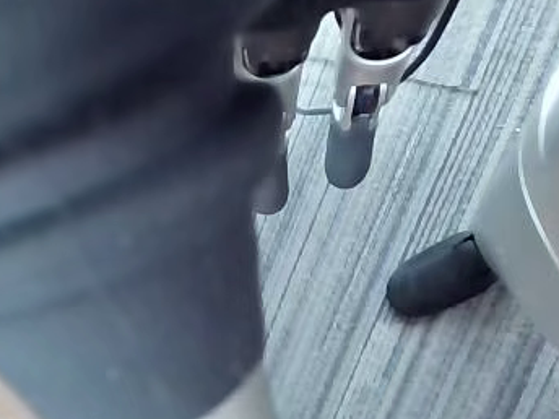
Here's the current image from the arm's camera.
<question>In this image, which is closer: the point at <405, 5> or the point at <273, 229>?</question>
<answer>the point at <405, 5></answer>
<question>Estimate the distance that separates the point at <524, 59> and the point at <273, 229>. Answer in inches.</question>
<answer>12.6 inches</answer>
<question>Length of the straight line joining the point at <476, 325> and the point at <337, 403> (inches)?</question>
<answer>6.9 inches</answer>
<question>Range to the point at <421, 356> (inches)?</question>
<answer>22.2 inches</answer>
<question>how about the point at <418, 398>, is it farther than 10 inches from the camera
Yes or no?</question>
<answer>yes</answer>
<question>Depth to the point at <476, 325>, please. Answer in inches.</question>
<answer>21.9 inches</answer>
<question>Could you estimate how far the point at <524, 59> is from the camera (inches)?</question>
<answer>24.1 inches</answer>
